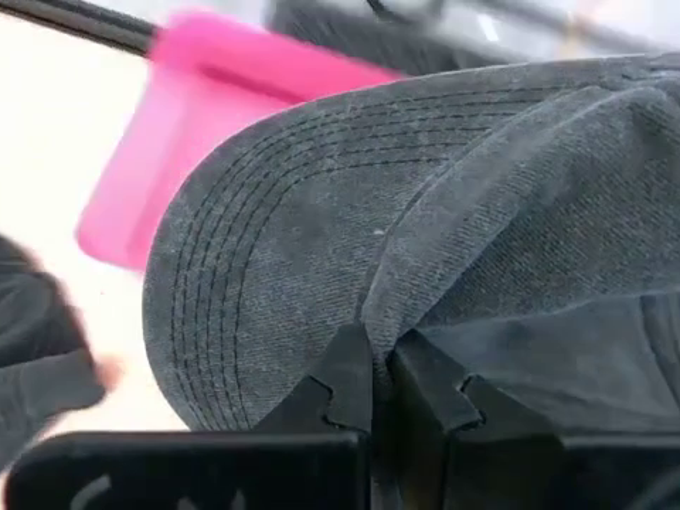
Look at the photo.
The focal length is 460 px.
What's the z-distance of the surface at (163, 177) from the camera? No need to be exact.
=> 34 centimeters
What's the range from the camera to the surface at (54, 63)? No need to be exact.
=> 34 centimeters
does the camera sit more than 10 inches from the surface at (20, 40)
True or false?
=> true
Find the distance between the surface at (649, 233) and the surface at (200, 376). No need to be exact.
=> 11 centimeters
